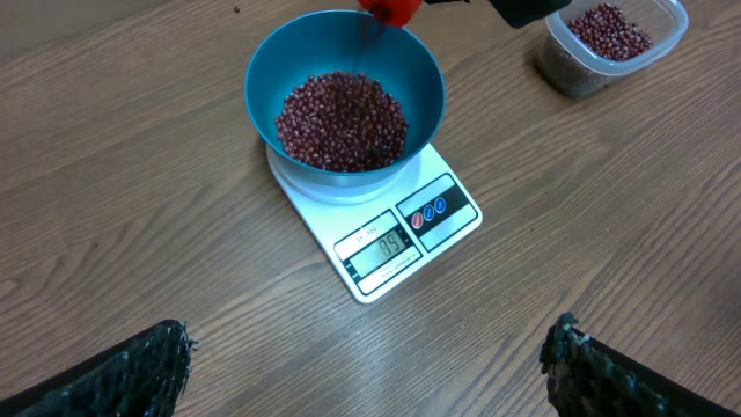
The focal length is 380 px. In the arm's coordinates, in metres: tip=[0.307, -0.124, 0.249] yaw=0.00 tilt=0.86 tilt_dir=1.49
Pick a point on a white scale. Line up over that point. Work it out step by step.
White scale: at (384, 225)
Where the gripper would land: (343, 359)
Offset right in the image ~ 0.034 m
Offset up in the image ~ 0.119 m
Image right, in the arm's axes = (cos(yaw), sin(yaw)) = (cos(0.00), sin(0.00)) = (1.000, 0.000)
Image up, in the arm's axes = (-sin(yaw), cos(yaw)) = (0.000, 1.000)
Move = offset right * image right + offset up * image up = 0.034 * (1.000, 0.000) + 0.119 * (0.000, 1.000) = (0.034, 0.119) m
New position = tip + move = (0.307, -0.124) + (0.034, 0.119) = (0.341, -0.005) m
Distance to move = sqrt(0.034**2 + 0.119**2) = 0.124 m
Lined up before moving (within 0.02 m)? 0.124 >= 0.02, so no
